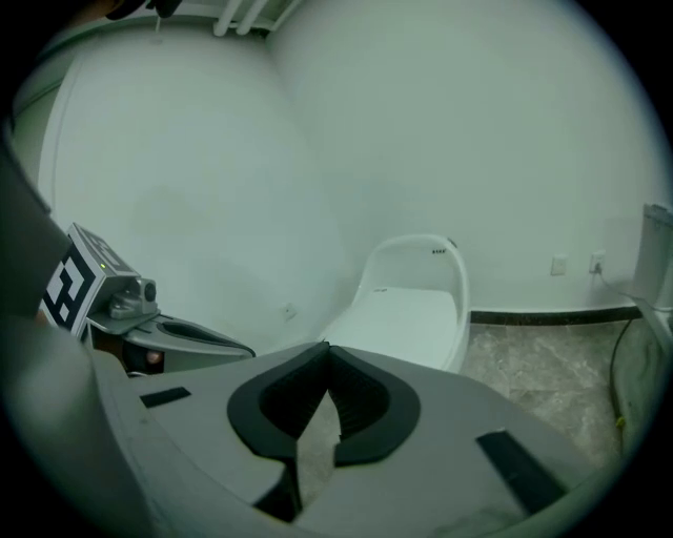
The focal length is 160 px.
From this vantage point, how far off is the toilet at (x=417, y=310)?
a) 40.5 centimeters
b) 77.8 centimeters
c) 149.3 centimeters
d) 286.6 centimeters
a) 40.5 centimeters
Please tell me the depth of the point at (x=404, y=139) as seen from the camera.
a) 29.2 centimeters
b) 55.5 centimeters
b) 55.5 centimeters
what depth is the point at (x=319, y=168) at
a) 50.0 centimeters
b) 92.9 centimeters
c) 26.9 centimeters
d) 14.5 centimeters
b) 92.9 centimeters
Hey, which is nearer the camera, the point at (x=238, y=206) or the point at (x=225, y=342)?
a) the point at (x=225, y=342)
b) the point at (x=238, y=206)
a) the point at (x=225, y=342)
distance from camera to the point at (x=306, y=132)?
a) 84.5 centimeters
b) 45.5 centimeters
a) 84.5 centimeters
The point at (x=412, y=156) is how far from the camera?
a) 106.6 centimeters
b) 57.2 centimeters
b) 57.2 centimeters
What distance separates the point at (x=263, y=147) from the camera?
a) 67.1 centimeters
b) 135.5 centimeters
c) 95.3 centimeters
a) 67.1 centimeters
